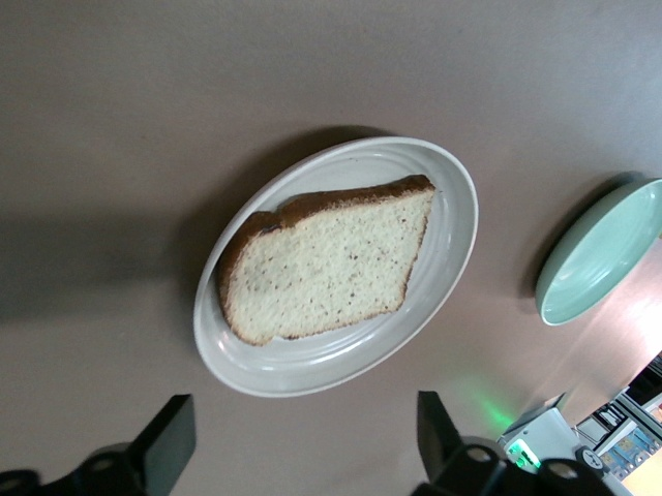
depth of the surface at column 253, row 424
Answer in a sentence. From the viewpoint of this photo, the surface at column 253, row 424 is 0.338 meters away.
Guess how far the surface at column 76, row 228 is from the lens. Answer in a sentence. Along the camera's viewing axis, the surface at column 76, row 228 is 0.177 meters out.
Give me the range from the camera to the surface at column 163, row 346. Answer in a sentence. Looking through the camera, the surface at column 163, row 346 is about 0.240 meters away.
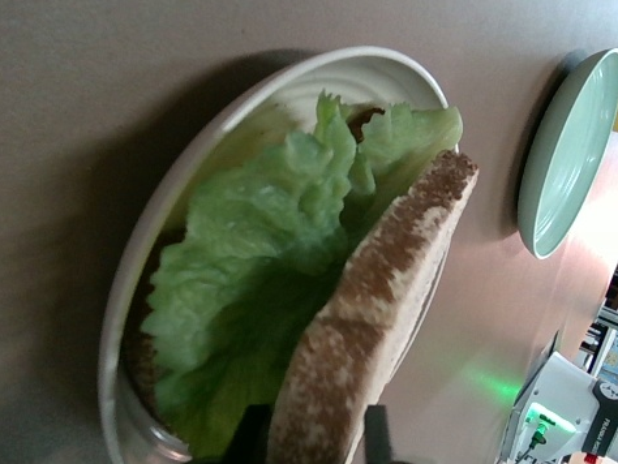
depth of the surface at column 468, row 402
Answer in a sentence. From the viewpoint of this photo, the surface at column 468, row 402 is 0.562 meters away.
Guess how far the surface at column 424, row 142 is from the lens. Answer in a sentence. Along the camera's viewing axis, the surface at column 424, row 142 is 0.207 meters out.
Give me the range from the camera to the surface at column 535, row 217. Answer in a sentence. Looking through the camera, the surface at column 535, row 217 is about 0.400 meters away.
